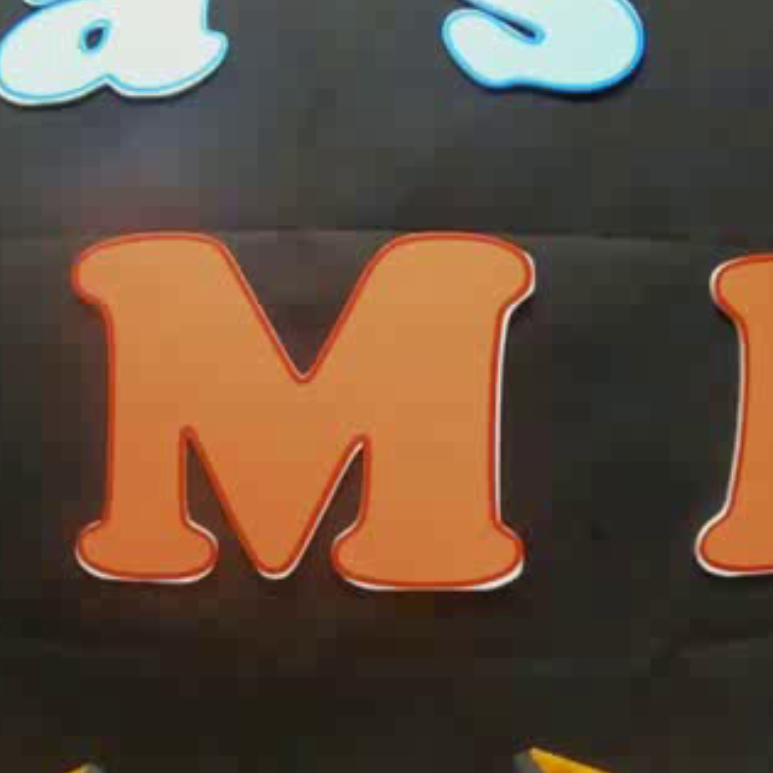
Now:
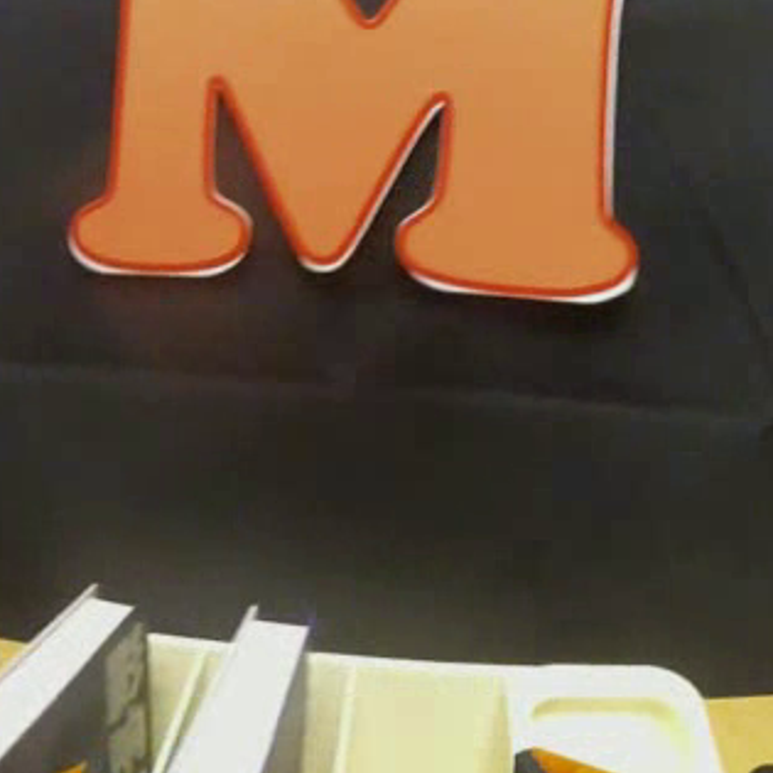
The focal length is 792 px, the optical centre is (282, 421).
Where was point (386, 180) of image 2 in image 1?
[321, 507]
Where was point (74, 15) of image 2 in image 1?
[70, 355]
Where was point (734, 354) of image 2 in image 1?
[614, 611]
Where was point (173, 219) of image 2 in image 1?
[157, 540]
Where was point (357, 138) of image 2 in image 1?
[297, 475]
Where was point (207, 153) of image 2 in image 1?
[181, 488]
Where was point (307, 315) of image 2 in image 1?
[266, 604]
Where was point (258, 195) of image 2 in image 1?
[222, 520]
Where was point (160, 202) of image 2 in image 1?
[146, 527]
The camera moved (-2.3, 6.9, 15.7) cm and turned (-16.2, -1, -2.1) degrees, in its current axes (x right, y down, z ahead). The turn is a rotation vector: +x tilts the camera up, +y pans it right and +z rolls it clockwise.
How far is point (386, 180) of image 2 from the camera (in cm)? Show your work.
Match in image 1: (321, 507)
Lens distortion: too large to triangulate
Depth by eye ≈ 47.4 cm
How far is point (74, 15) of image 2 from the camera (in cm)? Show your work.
Match in image 1: (70, 355)
Lens distortion: too large to triangulate
Depth by eye ≈ 47.7 cm
